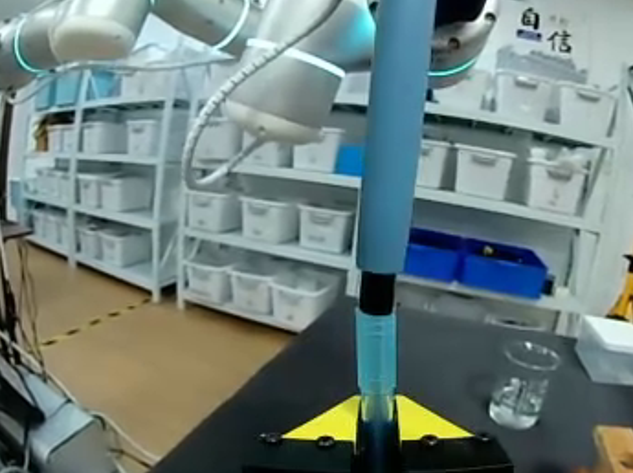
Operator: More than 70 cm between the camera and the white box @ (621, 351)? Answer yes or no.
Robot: No
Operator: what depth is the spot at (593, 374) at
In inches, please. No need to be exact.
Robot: 17 in
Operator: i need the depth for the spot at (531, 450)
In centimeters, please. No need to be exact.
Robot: 30 cm
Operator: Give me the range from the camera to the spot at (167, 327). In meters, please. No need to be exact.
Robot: 2.15 m
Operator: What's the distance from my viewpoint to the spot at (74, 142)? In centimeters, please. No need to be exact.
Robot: 277 cm
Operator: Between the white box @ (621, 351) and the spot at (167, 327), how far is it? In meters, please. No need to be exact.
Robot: 2.22 m
